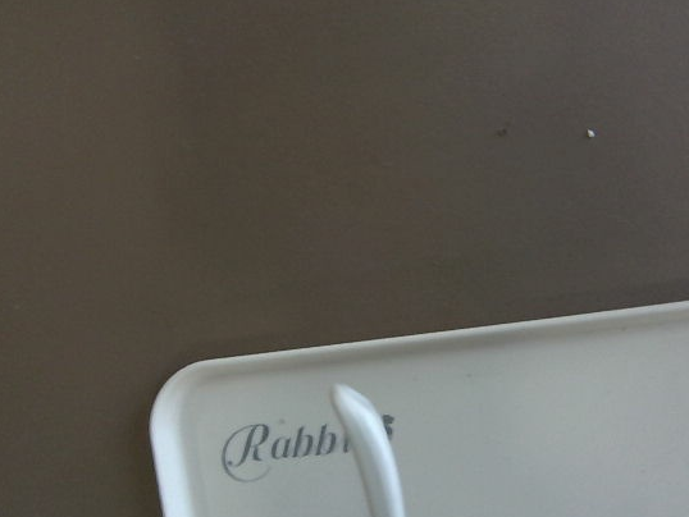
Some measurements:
[request] How far off is the surface at (x=374, y=429) from whoever took this picture?
[a] 9cm [b] 16cm [c] 27cm
[reply] [c] 27cm
[request] Measure the surface at (x=269, y=200) to the surface at (x=453, y=309), straight line.
[a] 17cm [b] 10cm
[reply] [b] 10cm
[request] Checking: how far is the surface at (x=183, y=88) from my camera right now?
[a] 7cm [b] 29cm [c] 14cm
[reply] [b] 29cm
[request] Checking: how far is the surface at (x=32, y=311) from my camera right now?
[a] 14cm [b] 148cm [c] 68cm [d] 31cm
[reply] [d] 31cm
[request] Let me know the depth of the surface at (x=453, y=309).
[a] 15cm [b] 27cm
[reply] [b] 27cm
